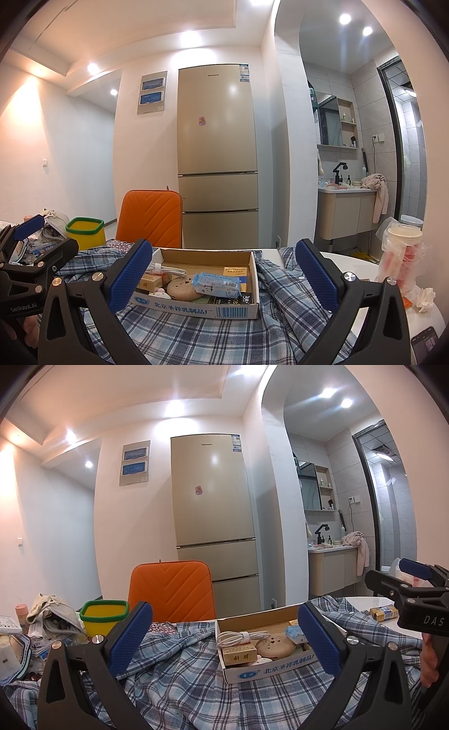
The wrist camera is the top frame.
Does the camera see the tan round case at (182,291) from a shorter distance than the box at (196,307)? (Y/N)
N
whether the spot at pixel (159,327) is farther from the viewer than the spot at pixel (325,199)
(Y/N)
N
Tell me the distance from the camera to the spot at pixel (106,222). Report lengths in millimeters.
2819 mm
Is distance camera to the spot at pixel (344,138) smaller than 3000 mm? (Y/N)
Y
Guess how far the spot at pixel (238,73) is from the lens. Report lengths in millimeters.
1035 mm
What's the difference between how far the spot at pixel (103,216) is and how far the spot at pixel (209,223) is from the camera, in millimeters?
1589 mm
